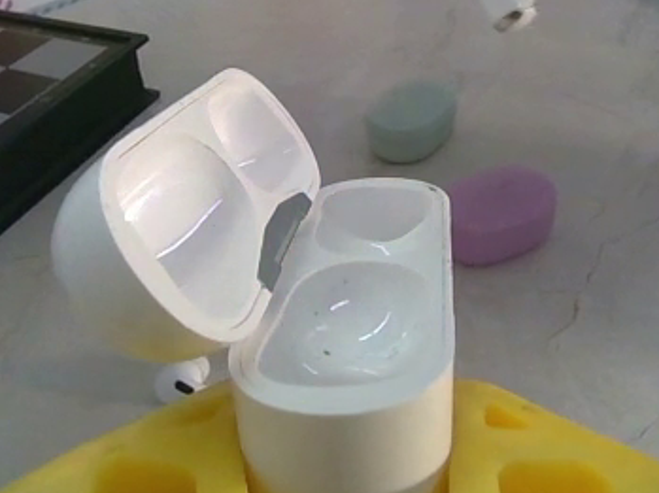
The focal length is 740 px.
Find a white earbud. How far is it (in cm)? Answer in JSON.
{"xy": [180, 378], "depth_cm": 27.9}
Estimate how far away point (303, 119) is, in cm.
44.6
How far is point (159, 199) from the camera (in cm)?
7.1
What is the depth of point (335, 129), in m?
0.44
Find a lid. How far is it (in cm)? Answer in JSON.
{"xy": [176, 231], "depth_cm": 7.1}
